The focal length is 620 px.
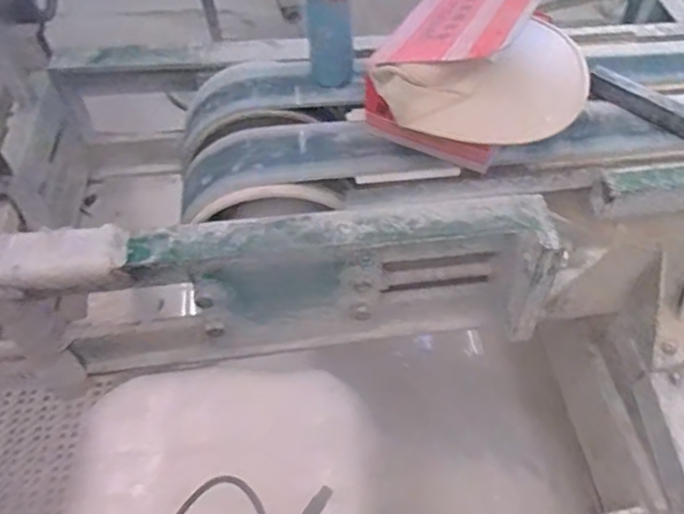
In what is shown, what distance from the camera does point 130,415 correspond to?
753 mm

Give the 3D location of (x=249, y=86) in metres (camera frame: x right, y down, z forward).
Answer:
(-0.142, -0.267, 0.996)

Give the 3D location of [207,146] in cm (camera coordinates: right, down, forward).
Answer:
(-20.2, -16.8, 97.5)

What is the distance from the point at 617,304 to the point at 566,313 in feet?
0.320

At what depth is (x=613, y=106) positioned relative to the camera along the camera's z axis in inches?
36.60

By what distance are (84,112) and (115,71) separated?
0.113 meters

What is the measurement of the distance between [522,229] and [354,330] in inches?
12.46

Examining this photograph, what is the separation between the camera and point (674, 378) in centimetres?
103.6

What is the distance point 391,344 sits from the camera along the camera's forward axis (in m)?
1.573

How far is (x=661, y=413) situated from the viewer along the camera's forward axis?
102.2 centimetres

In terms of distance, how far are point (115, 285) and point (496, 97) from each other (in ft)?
1.761

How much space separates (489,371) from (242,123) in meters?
0.893

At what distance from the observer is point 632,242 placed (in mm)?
953

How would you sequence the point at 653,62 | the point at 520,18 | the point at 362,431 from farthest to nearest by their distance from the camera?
1. the point at 653,62
2. the point at 362,431
3. the point at 520,18

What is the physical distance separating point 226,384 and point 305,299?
164 millimetres

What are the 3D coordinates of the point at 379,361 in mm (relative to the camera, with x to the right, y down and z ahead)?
(98, 263, 1579)

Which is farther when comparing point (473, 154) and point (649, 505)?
point (649, 505)

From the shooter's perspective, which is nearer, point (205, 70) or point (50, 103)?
point (205, 70)

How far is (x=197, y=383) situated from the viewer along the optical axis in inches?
30.86

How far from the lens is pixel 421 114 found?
2.454 feet

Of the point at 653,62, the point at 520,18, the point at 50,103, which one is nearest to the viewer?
the point at 520,18

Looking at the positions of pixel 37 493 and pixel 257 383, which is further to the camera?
pixel 37 493

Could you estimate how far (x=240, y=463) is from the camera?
0.781 meters
